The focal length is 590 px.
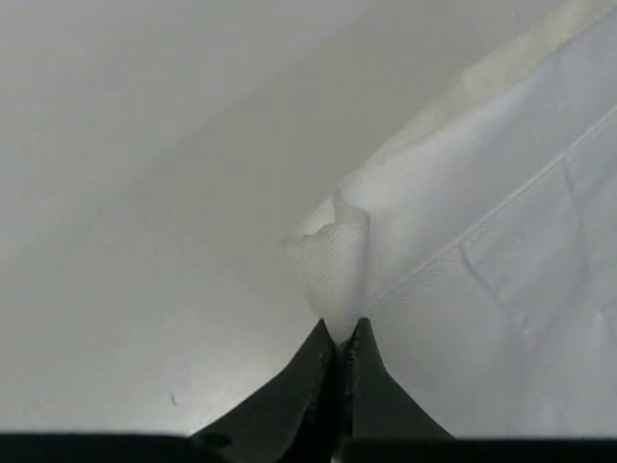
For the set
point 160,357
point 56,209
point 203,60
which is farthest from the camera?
point 203,60

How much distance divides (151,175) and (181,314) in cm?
11.7

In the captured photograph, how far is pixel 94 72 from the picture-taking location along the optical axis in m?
0.52

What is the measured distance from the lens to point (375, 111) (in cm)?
51.5

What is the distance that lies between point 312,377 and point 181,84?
453 millimetres

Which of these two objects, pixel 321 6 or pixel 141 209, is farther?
pixel 321 6

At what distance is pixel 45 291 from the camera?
0.46 m

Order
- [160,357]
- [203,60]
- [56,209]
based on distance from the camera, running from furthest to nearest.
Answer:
[203,60], [56,209], [160,357]

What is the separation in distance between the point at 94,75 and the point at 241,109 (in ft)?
0.41

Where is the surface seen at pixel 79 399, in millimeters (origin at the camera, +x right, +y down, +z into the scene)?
(-166, 123, 437)

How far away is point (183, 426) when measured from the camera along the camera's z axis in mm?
434

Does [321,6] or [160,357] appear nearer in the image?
[160,357]

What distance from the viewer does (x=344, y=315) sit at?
0.435ft

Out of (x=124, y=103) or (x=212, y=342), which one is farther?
(x=124, y=103)

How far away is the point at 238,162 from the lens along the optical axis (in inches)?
19.52

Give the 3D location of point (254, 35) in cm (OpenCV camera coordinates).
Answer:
(-4.6, -17.3, 53.3)

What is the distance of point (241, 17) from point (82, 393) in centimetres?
34.1

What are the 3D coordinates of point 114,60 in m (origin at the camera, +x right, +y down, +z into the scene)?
(-0.163, -0.144, 0.520)

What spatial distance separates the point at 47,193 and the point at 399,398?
1.483ft

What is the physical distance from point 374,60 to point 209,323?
271 millimetres

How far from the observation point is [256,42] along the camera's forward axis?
0.53 meters

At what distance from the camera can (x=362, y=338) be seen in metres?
0.13

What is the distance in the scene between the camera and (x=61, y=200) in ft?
1.58
